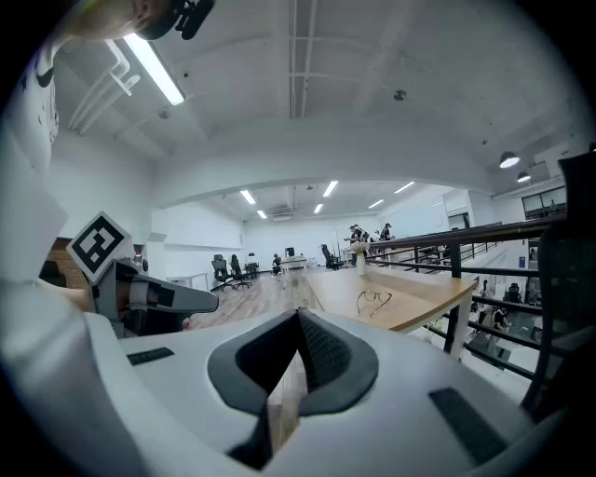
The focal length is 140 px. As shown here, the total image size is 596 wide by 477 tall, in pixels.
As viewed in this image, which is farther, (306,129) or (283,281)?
(283,281)

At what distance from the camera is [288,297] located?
3.003m

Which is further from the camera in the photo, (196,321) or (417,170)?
(417,170)

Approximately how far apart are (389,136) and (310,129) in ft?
5.257

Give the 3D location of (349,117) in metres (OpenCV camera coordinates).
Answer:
(0.939, -2.287, 2.066)

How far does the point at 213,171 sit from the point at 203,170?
0.218 meters

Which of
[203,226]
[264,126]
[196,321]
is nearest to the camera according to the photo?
[196,321]

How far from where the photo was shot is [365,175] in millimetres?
2150

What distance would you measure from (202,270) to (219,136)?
3391 millimetres

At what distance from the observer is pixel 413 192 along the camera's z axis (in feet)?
13.369

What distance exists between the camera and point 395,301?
0.523 m

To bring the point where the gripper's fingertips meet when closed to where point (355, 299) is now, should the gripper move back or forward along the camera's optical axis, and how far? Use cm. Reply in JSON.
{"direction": "forward", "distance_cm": 53.6}

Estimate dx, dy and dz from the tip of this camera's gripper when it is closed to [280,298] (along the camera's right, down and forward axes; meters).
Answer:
(-0.417, 1.275, 2.879)

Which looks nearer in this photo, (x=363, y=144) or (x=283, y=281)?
(x=363, y=144)

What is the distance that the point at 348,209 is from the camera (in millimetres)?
5145

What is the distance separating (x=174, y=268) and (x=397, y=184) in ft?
23.342

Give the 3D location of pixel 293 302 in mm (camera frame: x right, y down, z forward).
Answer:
(-119, 1272, 2686)

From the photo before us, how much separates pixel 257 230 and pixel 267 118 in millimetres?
3927

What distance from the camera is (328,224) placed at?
17.650ft

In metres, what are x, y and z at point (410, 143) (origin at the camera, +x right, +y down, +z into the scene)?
(2.322, -2.028, 2.142)

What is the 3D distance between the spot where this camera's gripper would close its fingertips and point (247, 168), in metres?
2.400

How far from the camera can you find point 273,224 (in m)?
5.340

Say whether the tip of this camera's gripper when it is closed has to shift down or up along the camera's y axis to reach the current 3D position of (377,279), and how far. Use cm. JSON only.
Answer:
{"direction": "down", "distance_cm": 23.5}

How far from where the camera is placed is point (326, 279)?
1197mm

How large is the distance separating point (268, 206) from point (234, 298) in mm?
3534

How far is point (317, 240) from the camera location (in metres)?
5.379

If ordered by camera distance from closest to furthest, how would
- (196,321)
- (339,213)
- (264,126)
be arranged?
(196,321) → (264,126) → (339,213)
